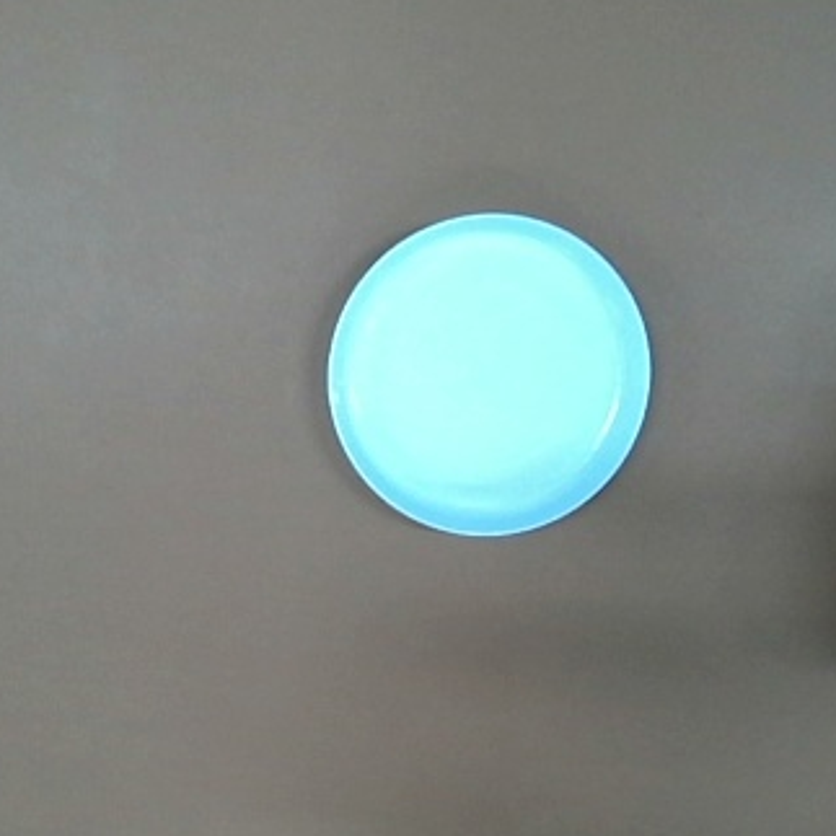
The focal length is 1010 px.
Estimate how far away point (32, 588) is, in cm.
63.7
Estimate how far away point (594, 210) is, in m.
0.579
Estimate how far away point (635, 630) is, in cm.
62.0
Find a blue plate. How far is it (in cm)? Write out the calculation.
Pixel: (487, 348)
Endpoints: (330, 375), (648, 375)
Span in pixels = 648 - 330 = 318 px
True span ~ 18.4 cm
Depth = focal length * true span / span in pixels = 1010 * 18.4 / 318 = 58.4 cm
